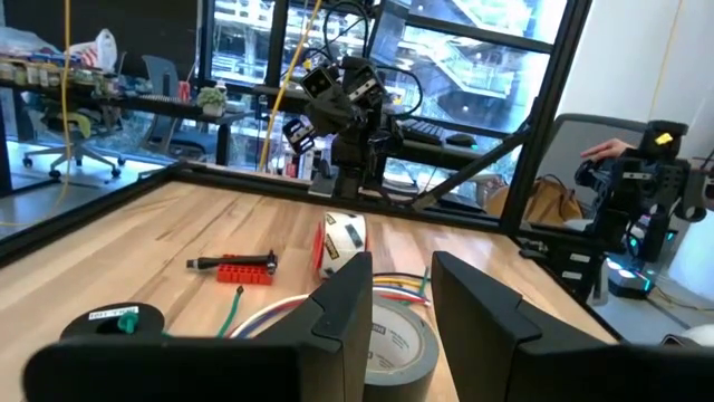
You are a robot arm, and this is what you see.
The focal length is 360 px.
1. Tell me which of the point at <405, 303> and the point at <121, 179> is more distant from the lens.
The point at <121, 179> is the more distant one.
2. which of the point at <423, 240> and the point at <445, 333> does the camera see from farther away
My answer is the point at <423, 240>.
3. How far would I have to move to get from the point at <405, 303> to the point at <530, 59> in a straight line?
That's roughly 376.0 cm.
